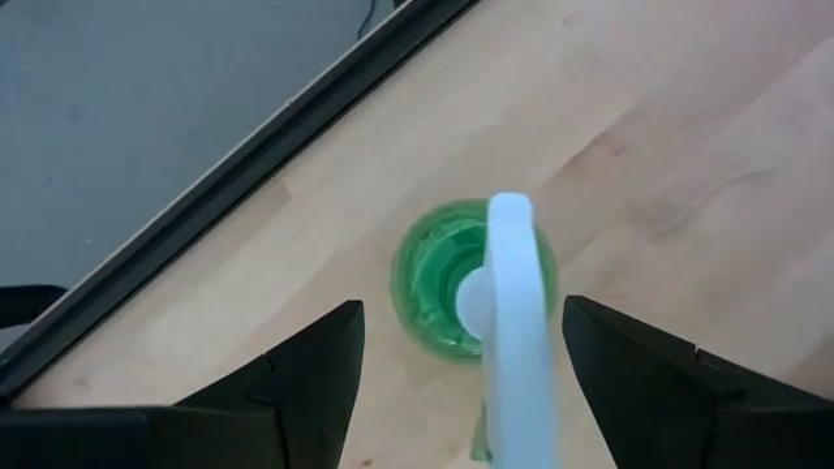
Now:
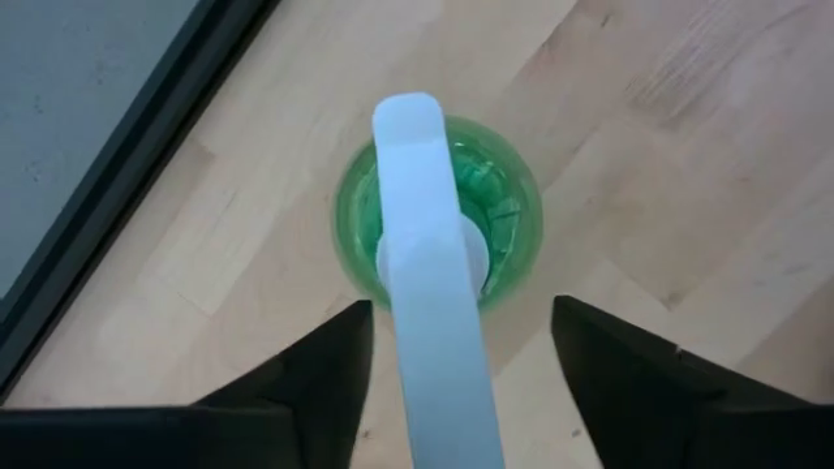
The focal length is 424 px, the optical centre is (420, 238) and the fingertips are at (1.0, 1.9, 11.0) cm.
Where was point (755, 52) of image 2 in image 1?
[723, 198]
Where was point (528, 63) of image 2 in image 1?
[557, 170]
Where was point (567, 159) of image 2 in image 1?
[580, 248]
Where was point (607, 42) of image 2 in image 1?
[619, 168]
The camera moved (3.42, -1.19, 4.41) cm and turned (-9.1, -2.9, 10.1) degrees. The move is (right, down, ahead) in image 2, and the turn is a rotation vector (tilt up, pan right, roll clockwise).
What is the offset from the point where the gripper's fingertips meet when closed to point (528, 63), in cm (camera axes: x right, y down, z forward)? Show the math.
Match in image 1: (557, 170)
Lens distortion: small
Corrected for the turn = (557, 170) rotated by (9.1, 2.9, -10.1) degrees = (567, 70)
Parallax in x = 567 - 528 = 39 px
Pixels from centre = 567 - 420 = 147 px
Depth = (focal length * move right - pixels from centre * move ahead) / parallax = (424 * 3.42 - 147 * 4.41) / 39 = (1450.08 - 648.27) / 39 = 801.81 / 39 = 20.6 cm
Right of the camera = (x - centre x) * depth / focal length = (528 - 420) * 20.6 / 424 = 5.2 cm
Down from the camera = (y - centre y) * depth / focal length = (63 - 238) * 20.6 / 424 = -8.5 cm
From the fingertips = (right, down, depth) - fingertips = (5.2, -8.5, 20.6) - (1.0, 1.9, 11.0) = (4.2, -10.4, 9.6) cm
Between the fingers? no
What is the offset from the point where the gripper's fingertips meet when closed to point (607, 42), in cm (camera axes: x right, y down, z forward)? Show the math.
Match in image 1: (619, 168)
Lens distortion: small
Corrected for the turn = (619, 168) rotated by (9.1, 2.9, -10.1) degrees = (633, 55)
Parallax in x = 633 - 607 = 26 px
Pixels from centre = 633 - 420 = 213 px
Depth = (focal length * move right - pixels from centre * move ahead) / parallax = (424 * 3.42 - 213 * 4.41) / 26 = (1450.08 - 939.33) / 26 = 510.75 / 26 = 19.6 cm
Right of the camera = (x - centre x) * depth / focal length = (607 - 420) * 19.6 / 424 = 8.6 cm
Down from the camera = (y - centre y) * depth / focal length = (42 - 238) * 19.6 / 424 = -9.1 cm
From the fingertips = (right, down, depth) - fingertips = (8.6, -9.1, 19.6) - (1.0, 1.9, 11.0) = (7.6, -11.0, 8.6) cm
Between the fingers? no
